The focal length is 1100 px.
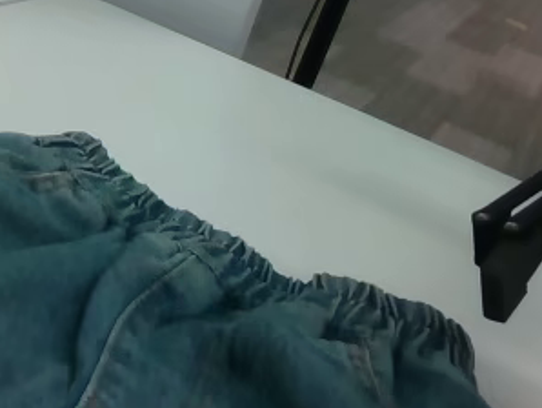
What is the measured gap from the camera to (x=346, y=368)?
1.402ft

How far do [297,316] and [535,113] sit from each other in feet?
9.069

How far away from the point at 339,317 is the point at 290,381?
6.0cm

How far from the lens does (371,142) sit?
0.759 m

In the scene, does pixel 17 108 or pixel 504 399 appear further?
pixel 17 108

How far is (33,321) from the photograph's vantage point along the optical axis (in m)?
0.405

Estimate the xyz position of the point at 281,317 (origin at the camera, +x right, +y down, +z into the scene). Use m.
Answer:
(0.004, 0.044, 0.435)

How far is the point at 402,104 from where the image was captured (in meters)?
2.789

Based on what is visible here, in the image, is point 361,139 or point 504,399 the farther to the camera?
point 361,139

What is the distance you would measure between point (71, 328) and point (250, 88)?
0.392 metres

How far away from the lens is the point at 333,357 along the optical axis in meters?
0.430

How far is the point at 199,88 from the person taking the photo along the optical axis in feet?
2.430

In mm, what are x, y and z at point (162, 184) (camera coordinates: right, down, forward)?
(-56, -10, 579)

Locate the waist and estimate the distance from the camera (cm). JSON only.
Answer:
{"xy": [275, 283], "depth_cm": 48.4}

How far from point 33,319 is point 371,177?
0.332 m

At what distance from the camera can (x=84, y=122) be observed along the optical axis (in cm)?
61.6

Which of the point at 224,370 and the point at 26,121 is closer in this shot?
the point at 224,370

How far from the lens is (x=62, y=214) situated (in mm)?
458
